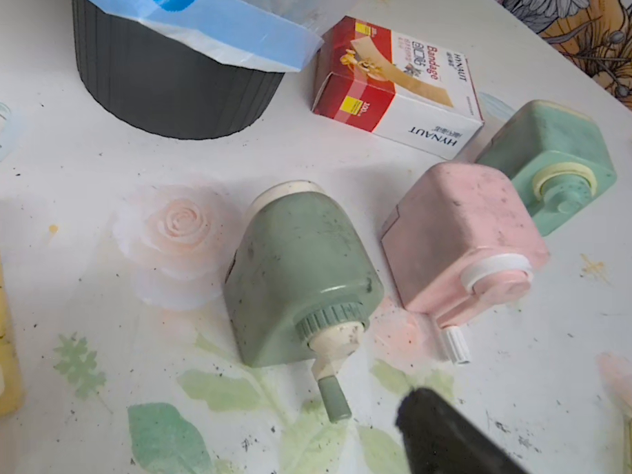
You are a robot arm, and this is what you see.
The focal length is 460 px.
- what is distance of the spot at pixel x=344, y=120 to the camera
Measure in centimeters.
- Estimated at 43.9 centimeters.
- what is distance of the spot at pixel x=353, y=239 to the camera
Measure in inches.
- Approximately 9.9 inches.
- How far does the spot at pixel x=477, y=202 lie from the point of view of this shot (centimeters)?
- About 31.2 centimeters from the camera.
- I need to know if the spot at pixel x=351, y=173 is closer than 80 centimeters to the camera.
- yes
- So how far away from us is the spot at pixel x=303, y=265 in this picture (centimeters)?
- I'd say 23.3 centimeters.
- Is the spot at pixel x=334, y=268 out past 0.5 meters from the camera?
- no
